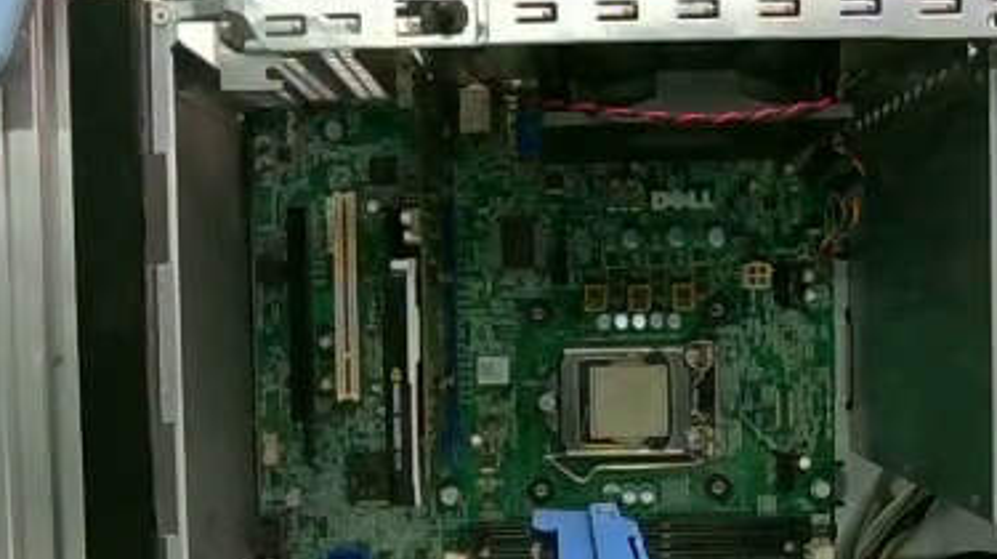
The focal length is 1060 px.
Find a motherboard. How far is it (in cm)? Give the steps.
Position in the image: (509, 323)
Edges: (259, 393), (831, 376)
Span in the image = √((831 - 259)² + (393 - 376)²) = 572 px
Physical span ≈ 24.1 cm
Distance = focal length × physical span / span in the image = 1060 × 24.1 / 572 = 44.7 cm
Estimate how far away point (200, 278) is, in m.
0.368
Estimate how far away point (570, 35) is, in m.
0.284
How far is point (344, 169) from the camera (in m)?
0.441
